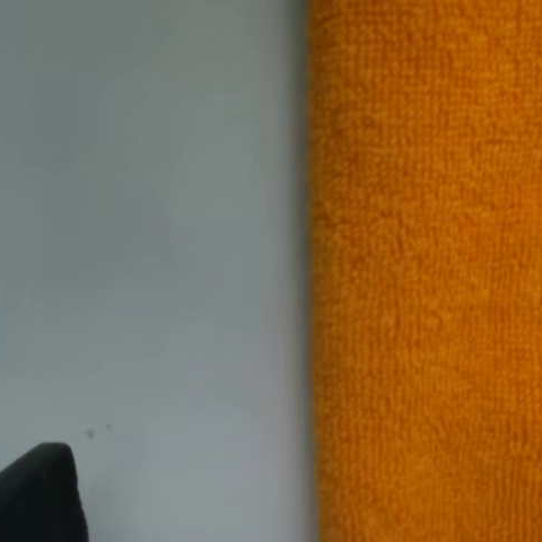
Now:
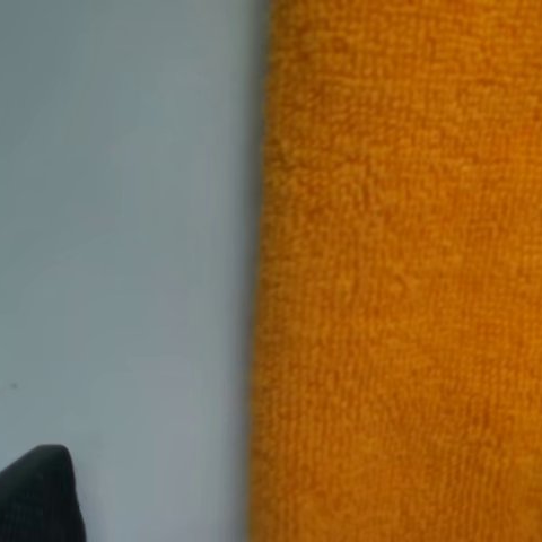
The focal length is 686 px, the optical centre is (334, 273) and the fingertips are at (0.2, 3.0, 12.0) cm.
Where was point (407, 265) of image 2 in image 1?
[440, 302]
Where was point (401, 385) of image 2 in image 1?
[446, 408]
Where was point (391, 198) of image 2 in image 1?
[422, 244]
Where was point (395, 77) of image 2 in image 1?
[417, 144]
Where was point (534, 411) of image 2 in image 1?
out of view
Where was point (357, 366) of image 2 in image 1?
[405, 392]
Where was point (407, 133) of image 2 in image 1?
[431, 189]
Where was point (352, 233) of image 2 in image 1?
[391, 276]
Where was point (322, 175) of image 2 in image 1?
[361, 229]
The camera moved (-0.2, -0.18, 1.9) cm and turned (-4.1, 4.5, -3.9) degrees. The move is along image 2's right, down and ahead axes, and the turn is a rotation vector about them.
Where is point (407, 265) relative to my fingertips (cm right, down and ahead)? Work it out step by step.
Same point in image 1: (440, 302)
Lens distortion: small
Without the rotation = (440, 302) rotated by (4.1, -4.5, 3.9) degrees = (385, 258)
Disparity in x = 385 − 407 = -22 px
Pixels from centre = 385 − 334 = 51 px
Depth = (focal length × move right − pixels from centre × move ahead) / disparity = (686 × (-0.2) − 51 × 1.9) / (-22) = (-137.2 − 96.9) / (-22) = -234.1 / (-22) = 10.6 cm
Right of the camera = (x − centre x) × depth / focal length = (407 − 334) × 10.6 / 686 = 1.1 cm
Down from the camera = (y − centre y) × depth / focal length = (265 − 273) × 10.6 / 686 = -0.1 cm
From the fingertips = (right, down, depth) − fingertips = (1.1, -0.1, 10.6) − (0.2, 3.0, 12.0) = (0.9, -3.1, -1.4) cm
Between the fingers? no
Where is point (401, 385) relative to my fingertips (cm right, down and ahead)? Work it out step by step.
Same point in image 1: (446, 408)
Lens distortion: small
Without the rotation = (446, 408) rotated by (4.1, -4.5, 3.9) degrees = (383, 362)
Disparity in y = 362 − 385 = -23 px
Pixels from centre = 362 − 273 = 89 px
Depth = (focal length × move down − pixels from centre × move ahead) / disparity = (686 × (-0.18) − 89 × 1.9) / (-23) = (-123.48 − 169.1) / (-23) = -292.58 / (-23) = 12.7 cm
Right of the camera = (x − centre x) × depth / focal length = (401 − 334) × 12.7 / 686 = 1.2 cm
Down from the camera = (y − centre y) × depth / focal length = (385 − 273) × 12.7 / 686 = 2.1 cm
From the fingertips = (right, down, depth) − fingertips = (1.2, 2.1, 12.7) − (0.2, 3.0, 12.0) = (1.0, -0.9, 0.7) cm
Between the fingers? maybe
